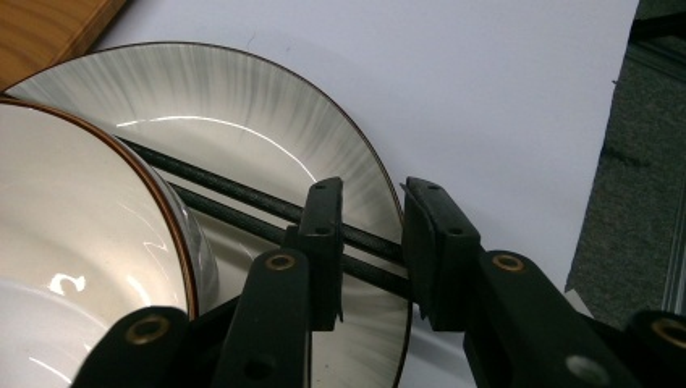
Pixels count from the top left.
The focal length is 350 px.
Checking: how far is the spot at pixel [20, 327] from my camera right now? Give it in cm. Close to 10.1 centimetres.
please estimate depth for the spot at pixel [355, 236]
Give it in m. The depth is 0.121 metres.
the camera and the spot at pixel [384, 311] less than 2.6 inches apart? No.
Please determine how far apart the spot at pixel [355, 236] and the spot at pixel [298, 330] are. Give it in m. It comes to 0.068 metres.
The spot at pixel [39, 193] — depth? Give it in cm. I'd say 10.4 centimetres.
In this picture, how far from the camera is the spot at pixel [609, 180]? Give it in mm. Depth: 871 millimetres.
